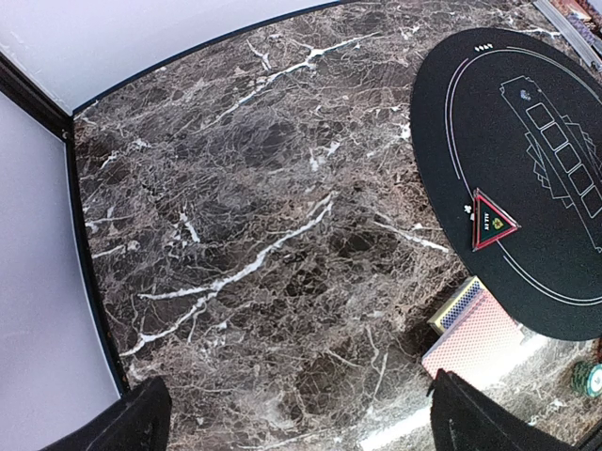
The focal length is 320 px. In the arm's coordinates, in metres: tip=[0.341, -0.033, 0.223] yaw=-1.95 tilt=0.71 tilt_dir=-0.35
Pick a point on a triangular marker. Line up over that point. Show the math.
Triangular marker: at (494, 225)
Where the gripper would land: (306, 346)
Error right in the picture ≈ 0.211 m
Error up in the picture ≈ 0.112 m
Picture right, in the arm's axes = (cos(yaw), sin(yaw)) = (cos(-1.95), sin(-1.95)) = (-0.370, -0.929)
Picture up, in the arm's axes = (-sin(yaw), cos(yaw)) = (0.929, -0.370)
Move = error right * picture right + error up * picture up = 0.211 * (-0.370, -0.929) + 0.112 * (0.929, -0.370) = (0.026, -0.237) m
Target = tip + move = (0.341, -0.033) + (0.026, -0.237) = (0.367, -0.270) m
Distance to move = sqrt(0.026^2 + (-0.237)^2) = 0.238 m
Lined up to begin with (within 0.02 m)? 0.238 >= 0.02, so no
